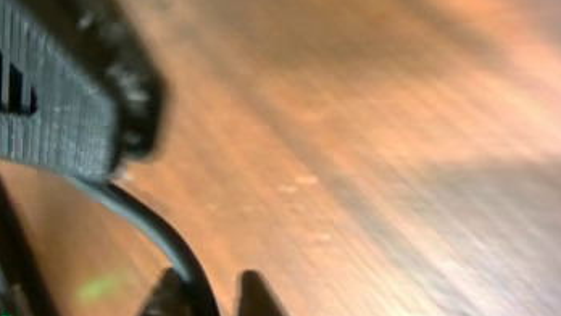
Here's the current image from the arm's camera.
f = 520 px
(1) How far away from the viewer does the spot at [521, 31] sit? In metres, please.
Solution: Looking through the camera, the spot at [521, 31] is about 0.124 metres away.
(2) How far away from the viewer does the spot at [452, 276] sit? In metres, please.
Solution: Looking through the camera, the spot at [452, 276] is about 0.151 metres away.
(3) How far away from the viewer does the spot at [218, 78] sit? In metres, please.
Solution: Looking through the camera, the spot at [218, 78] is about 0.207 metres away.
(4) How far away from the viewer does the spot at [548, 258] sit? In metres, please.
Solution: Looking through the camera, the spot at [548, 258] is about 0.132 metres away.
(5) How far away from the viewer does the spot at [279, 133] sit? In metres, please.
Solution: Looking through the camera, the spot at [279, 133] is about 0.188 metres away.
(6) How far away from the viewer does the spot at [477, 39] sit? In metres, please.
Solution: Looking through the camera, the spot at [477, 39] is about 0.131 metres away.
